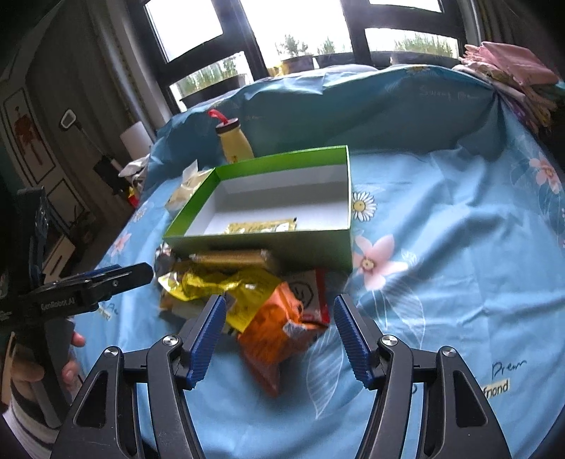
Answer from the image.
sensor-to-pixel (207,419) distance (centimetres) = 16
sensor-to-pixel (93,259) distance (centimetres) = 138
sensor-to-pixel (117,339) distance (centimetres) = 26
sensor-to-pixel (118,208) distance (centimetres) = 174
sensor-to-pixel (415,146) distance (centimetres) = 39
